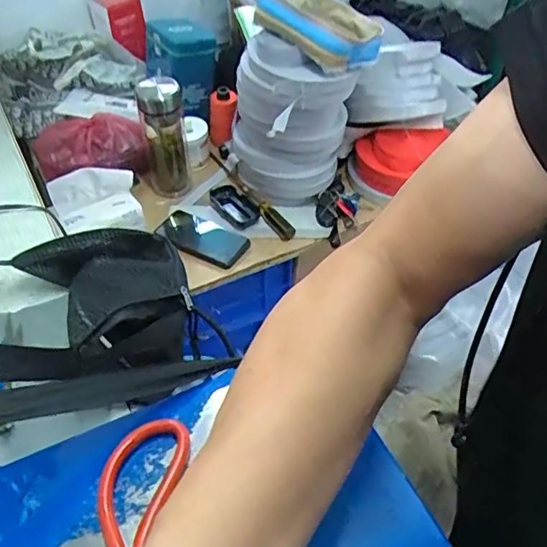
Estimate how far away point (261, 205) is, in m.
1.041
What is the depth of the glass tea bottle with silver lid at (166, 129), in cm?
104.5
